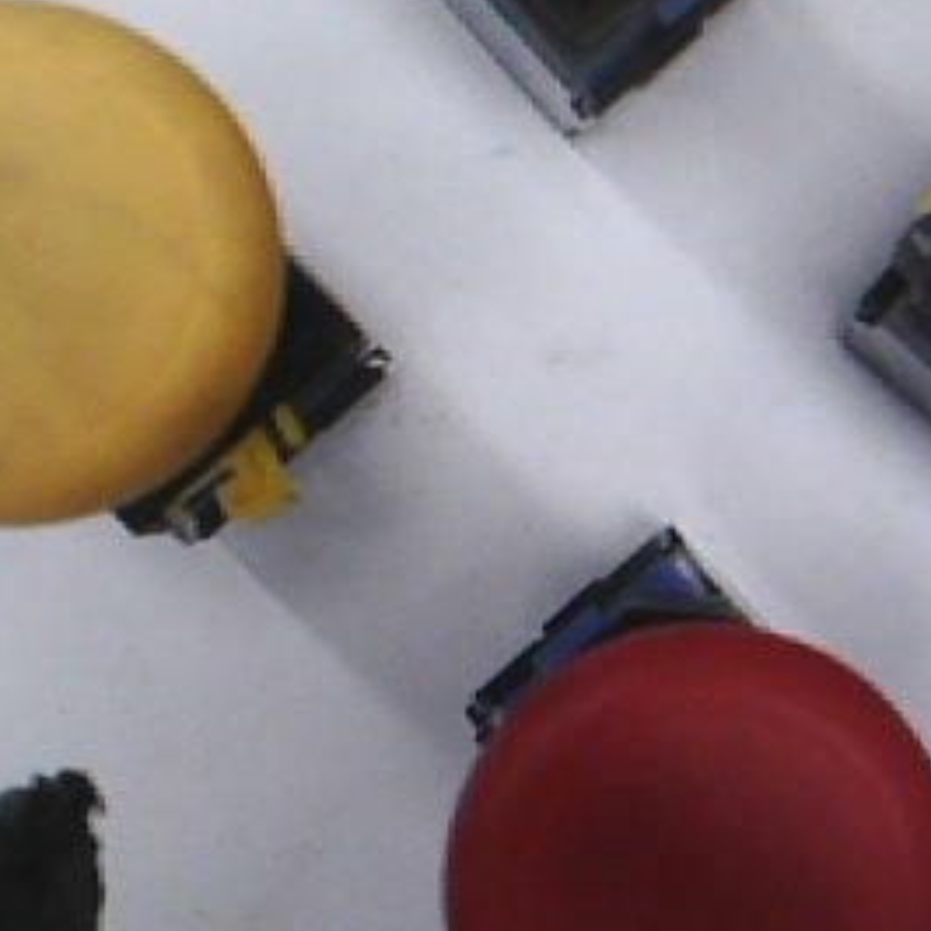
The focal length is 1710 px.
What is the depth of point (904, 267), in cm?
16.7
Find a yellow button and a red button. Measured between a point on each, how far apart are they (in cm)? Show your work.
Yellow button: pixel (8, 260), depth ~ 12.2 cm
Red button: pixel (701, 838), depth ~ 12.5 cm
Gap in the image plane ~ 6.4 cm
Depth gap = 12.5 - 12.2 = 0.3 cm
Straight-line distance = sqrt(gap in the image plane**2 + depth gap**2) = sqrt(6.4**2 + 0.3**2) = 6.4 cm
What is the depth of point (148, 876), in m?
0.193
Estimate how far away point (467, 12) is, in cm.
18.9
